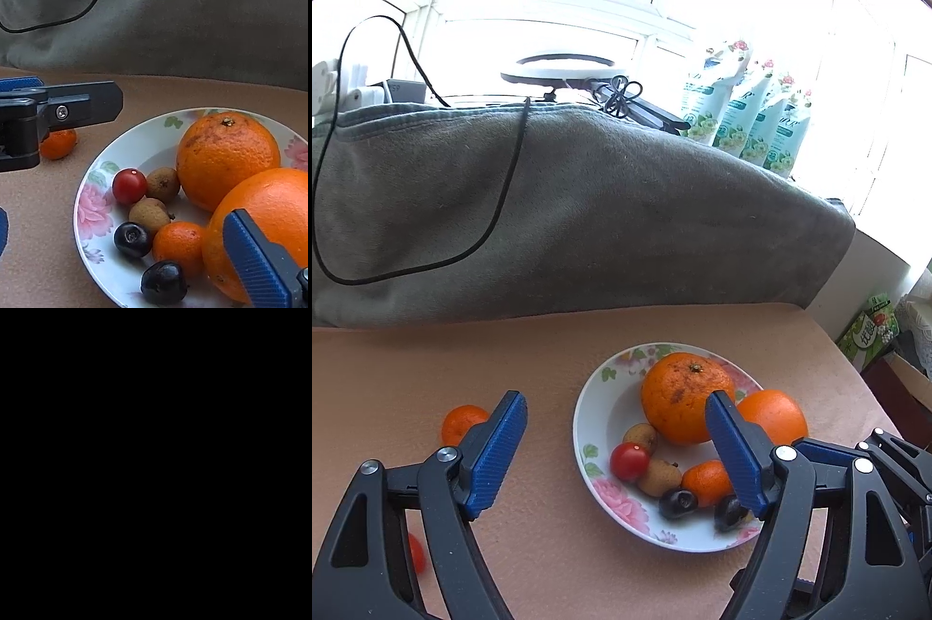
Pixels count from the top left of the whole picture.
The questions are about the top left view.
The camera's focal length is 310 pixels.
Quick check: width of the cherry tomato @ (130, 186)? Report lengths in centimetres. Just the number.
2.5

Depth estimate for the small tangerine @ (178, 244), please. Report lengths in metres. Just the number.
0.156

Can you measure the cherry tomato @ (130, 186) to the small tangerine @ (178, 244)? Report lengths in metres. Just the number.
0.057

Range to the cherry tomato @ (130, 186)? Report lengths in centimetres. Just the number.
20.1

